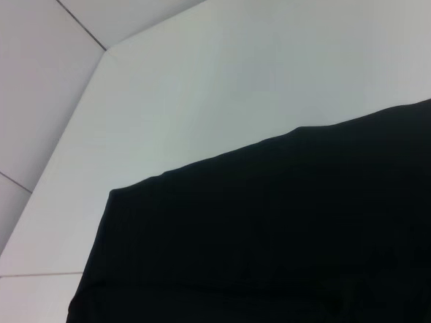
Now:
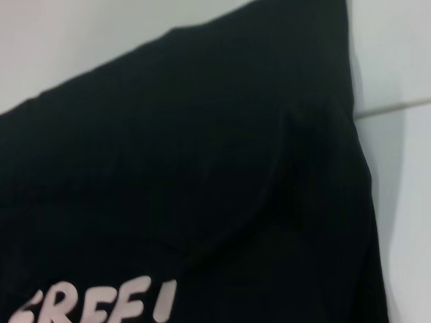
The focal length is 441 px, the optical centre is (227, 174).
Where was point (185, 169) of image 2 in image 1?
[324, 277]
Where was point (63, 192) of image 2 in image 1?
[193, 280]
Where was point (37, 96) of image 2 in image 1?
[161, 174]
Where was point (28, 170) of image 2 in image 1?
[156, 250]
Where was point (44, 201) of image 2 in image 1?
[173, 285]
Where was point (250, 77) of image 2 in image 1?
[393, 188]
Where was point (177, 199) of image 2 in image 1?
[317, 309]
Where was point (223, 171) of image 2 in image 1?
[369, 288]
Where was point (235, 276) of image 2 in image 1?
out of view
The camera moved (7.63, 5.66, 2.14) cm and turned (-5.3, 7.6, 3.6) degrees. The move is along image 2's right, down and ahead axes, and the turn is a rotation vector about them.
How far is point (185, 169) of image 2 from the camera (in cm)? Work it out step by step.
Match in image 1: (324, 277)
Lens distortion: small
With the camera's turn undone = (324, 277) rotated by (5.3, -7.6, -3.6) degrees = (268, 229)
Parallax in x = 268 - 185 = 83 px
Pixels from centre = 268 - 227 = 41 px
Depth = (focal length * move right - pixels from centre * move ahead) / parallax = (441 * 7.63 - 41 * 2.14) / 83 = (3364.83 - 87.74) / 83 = 3277.09 / 83 = 39.5 cm
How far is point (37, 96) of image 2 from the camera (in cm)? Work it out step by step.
Match in image 1: (161, 174)
Lens distortion: small
With the camera's turn undone = (161, 174) rotated by (5.3, -7.6, -3.6) degrees = (98, 139)
Parallax in x = 98 - 37 = 61 px
Pixels from centre = 98 - 227 = -129 px
Depth = (focal length * move right - pixels from centre * move ahead) / parallax = (441 * 7.63 - (-129) * 2.14) / 61 = (3364.83 - (-276.06)) / 61 = 3640.89 / 61 = 59.7 cm
